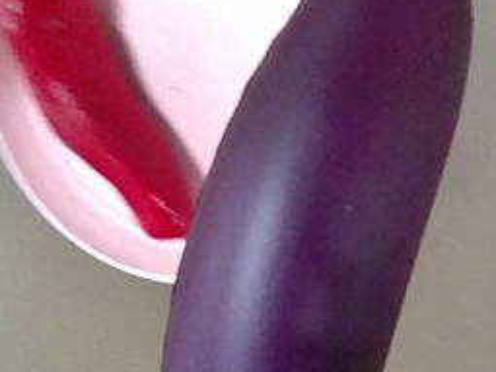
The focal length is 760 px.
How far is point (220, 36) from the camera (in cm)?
33.2
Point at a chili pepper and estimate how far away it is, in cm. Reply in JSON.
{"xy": [80, 76], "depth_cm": 33.2}
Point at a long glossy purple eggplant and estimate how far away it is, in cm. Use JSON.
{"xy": [318, 193], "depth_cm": 10.7}
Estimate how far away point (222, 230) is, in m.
0.113
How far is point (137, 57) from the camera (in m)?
0.352
